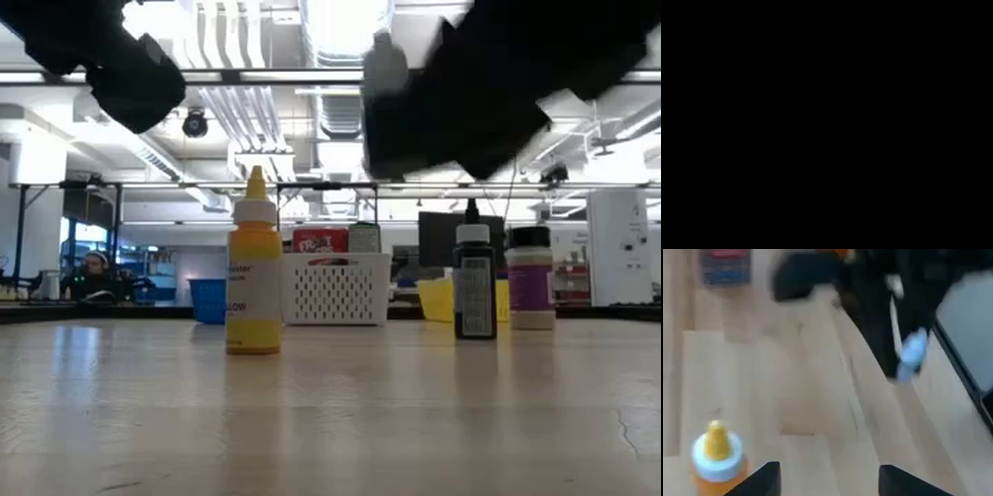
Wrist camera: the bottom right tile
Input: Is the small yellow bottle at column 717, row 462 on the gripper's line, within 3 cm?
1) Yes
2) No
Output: 2) No
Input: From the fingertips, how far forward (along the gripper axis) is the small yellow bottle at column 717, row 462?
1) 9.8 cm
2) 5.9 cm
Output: 2) 5.9 cm
